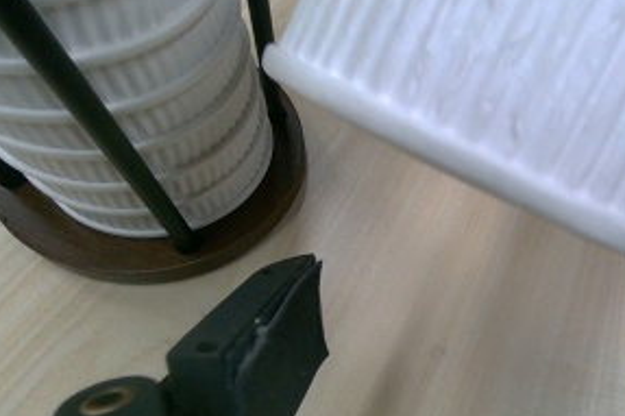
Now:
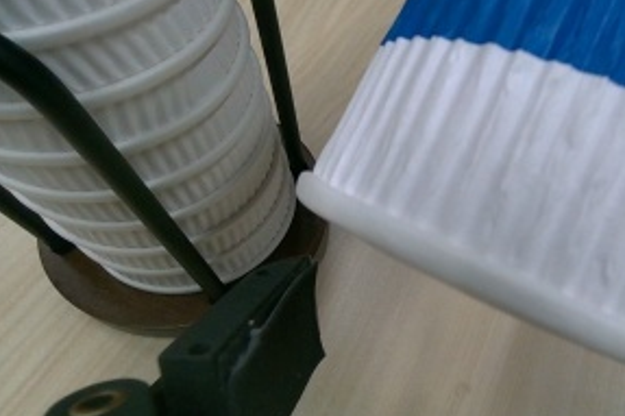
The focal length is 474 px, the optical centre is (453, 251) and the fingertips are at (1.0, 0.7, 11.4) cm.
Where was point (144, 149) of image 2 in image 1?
[104, 64]
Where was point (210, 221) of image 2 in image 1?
[178, 157]
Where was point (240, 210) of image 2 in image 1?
[212, 149]
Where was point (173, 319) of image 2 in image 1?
[134, 263]
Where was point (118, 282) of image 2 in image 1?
[74, 221]
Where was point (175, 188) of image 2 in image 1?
[139, 115]
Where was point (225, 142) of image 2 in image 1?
[197, 69]
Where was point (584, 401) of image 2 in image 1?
[560, 370]
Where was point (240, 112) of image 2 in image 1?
[215, 38]
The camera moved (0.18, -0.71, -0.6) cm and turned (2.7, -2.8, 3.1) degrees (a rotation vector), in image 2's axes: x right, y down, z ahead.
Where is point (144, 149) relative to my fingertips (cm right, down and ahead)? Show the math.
In image 1: (104, 64)
Lens distortion: small
Corrected for the turn = (104, 64) rotated by (-2.7, 2.8, -3.1) degrees = (135, 113)
Parallax in y = 113 − 149 = -36 px
Pixels from centre = 113 − 251 = -138 px
Depth = (focal length × move down − pixels from centre × move ahead) ÷ parallax = (474 × (-0.71) − (-138) × (-0.6)) ÷ (-36) = (-336.54 − 82.8) ÷ (-36) = -419.34 ÷ (-36) = 11.6 cm
Right of the camera = (x − centre x) × depth ÷ focal length = (144 − 453) × 11.6 ÷ 474 = -7.6 cm
Down from the camera = (y − centre y) × depth ÷ focal length = (149 − 251) × 11.6 ÷ 474 = -2.5 cm
From the fingertips = (right, down, depth) − fingertips = (-7.6, -2.5, 11.6) − (1.0, 0.7, 11.4) = (-8.6, -3.2, 0.2) cm
Would closing now pinch that exact spot? no
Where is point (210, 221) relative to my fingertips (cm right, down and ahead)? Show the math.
In image 1: (178, 157)
Lens distortion: small
Corrected for the turn = (178, 157) rotated by (-2.7, 2.8, -3.1) degrees = (206, 196)
Parallax in y = 196 − 221 = -25 px
Pixels from centre = 196 − 251 = -55 px
Depth = (focal length × move down − pixels from centre × move ahead) ÷ parallax = (474 × (-0.71) − (-55) × (-0.6)) ÷ (-25) = (-336.54 − 33) ÷ (-25) = -369.54 ÷ (-25) = 14.8 cm
Right of the camera = (x − centre x) × depth ÷ focal length = (210 − 453) × 14.8 ÷ 474 = -7.6 cm
Down from the camera = (y − centre y) × depth ÷ focal length = (221 − 251) × 14.8 ÷ 474 = -0.9 cm
From the fingertips = (right, down, depth) − fingertips = (-7.6, -0.9, 14.8) − (1.0, 0.7, 11.4) = (-8.6, -1.6, 3.4) cm
Would closing now pinch that exact spot? no
